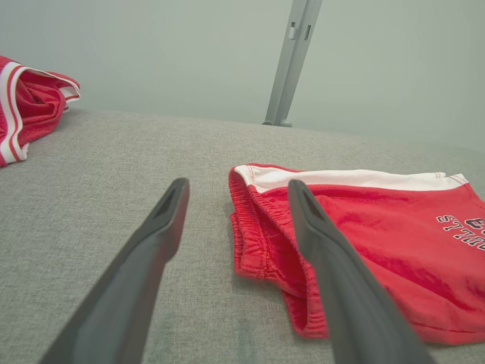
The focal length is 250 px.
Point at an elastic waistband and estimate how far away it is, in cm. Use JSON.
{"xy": [261, 237], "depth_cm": 17.4}
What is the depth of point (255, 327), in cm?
15.5
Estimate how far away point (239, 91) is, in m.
0.69
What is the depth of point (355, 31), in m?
0.63
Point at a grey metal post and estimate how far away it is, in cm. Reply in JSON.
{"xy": [286, 65], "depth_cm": 66.2}
